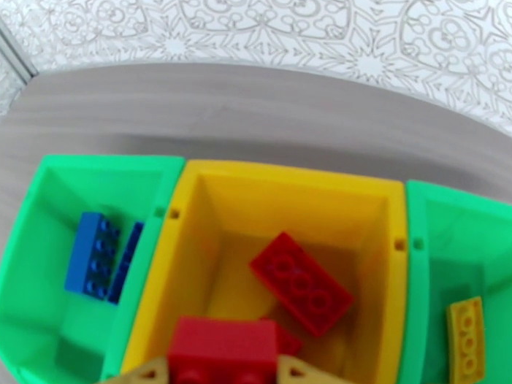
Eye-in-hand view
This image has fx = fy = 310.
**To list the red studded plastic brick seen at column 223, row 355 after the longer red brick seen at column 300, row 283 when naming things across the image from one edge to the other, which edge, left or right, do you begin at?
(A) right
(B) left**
A

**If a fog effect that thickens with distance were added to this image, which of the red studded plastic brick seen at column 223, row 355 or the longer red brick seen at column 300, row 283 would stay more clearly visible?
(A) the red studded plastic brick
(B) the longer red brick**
A

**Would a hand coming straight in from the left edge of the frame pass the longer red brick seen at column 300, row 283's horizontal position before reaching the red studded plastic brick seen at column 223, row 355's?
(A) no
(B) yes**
A

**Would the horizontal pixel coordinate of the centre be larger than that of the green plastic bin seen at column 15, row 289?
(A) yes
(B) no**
A

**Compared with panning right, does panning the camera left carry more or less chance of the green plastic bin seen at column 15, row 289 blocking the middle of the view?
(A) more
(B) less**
A

